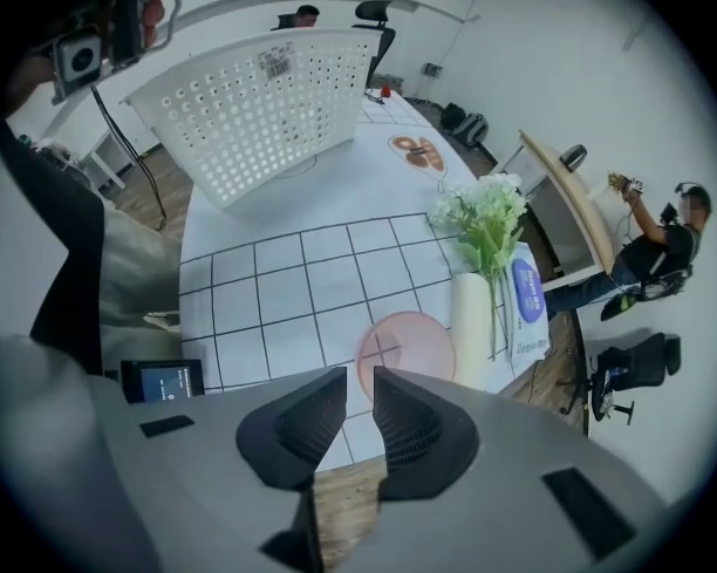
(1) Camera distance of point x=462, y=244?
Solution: about 0.230 m
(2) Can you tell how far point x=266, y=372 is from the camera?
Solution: about 0.192 m
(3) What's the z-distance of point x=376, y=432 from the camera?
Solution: about 0.188 m
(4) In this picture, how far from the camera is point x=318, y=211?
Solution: about 0.257 m
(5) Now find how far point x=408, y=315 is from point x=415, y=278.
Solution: about 0.059 m
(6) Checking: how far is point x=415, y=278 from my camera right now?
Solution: about 0.247 m
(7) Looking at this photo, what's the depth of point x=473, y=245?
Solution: about 0.237 m
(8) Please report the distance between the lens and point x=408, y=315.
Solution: about 0.218 m
